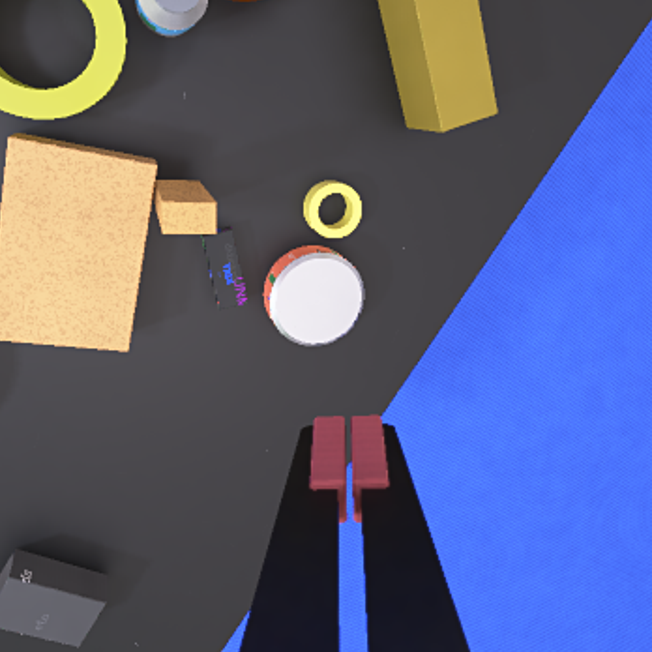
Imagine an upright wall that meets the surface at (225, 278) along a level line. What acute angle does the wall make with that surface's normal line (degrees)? around 1 deg
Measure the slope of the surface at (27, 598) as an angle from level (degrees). around 0 deg
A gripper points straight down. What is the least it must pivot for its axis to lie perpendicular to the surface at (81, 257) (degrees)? around 0 deg
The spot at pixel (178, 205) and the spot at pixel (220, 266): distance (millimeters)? around 124 millimeters
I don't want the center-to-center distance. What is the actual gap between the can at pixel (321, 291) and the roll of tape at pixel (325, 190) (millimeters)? around 11 millimeters
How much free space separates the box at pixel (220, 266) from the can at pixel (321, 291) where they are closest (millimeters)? around 15 millimeters
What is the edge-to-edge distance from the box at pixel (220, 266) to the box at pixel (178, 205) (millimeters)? around 22 millimeters
